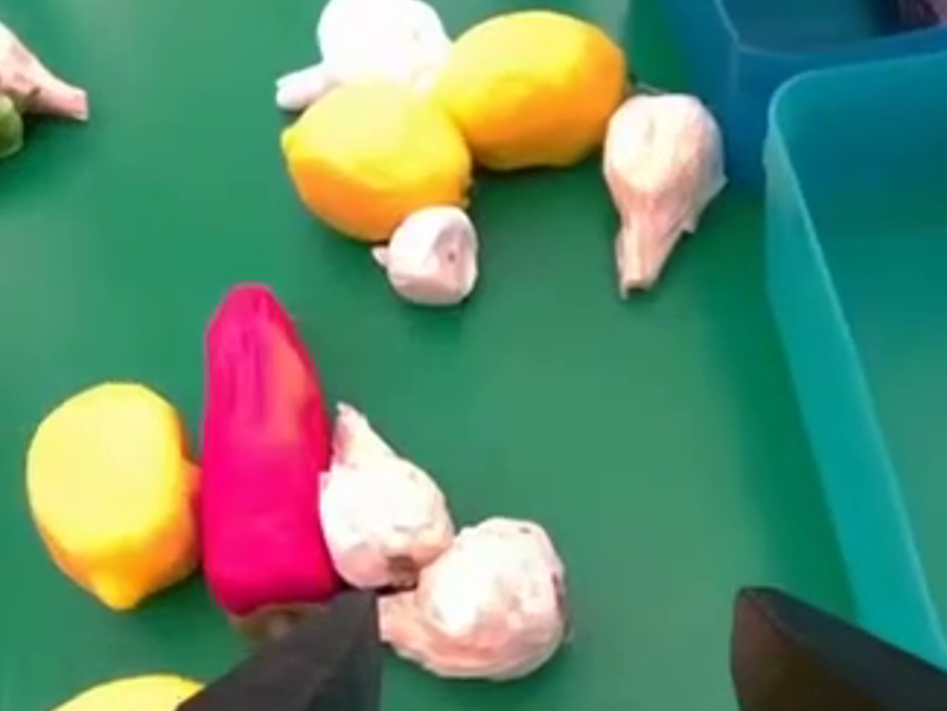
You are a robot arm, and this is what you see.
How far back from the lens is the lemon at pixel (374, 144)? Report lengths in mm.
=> 316 mm, roughly.
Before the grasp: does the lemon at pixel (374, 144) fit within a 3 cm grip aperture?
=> No.
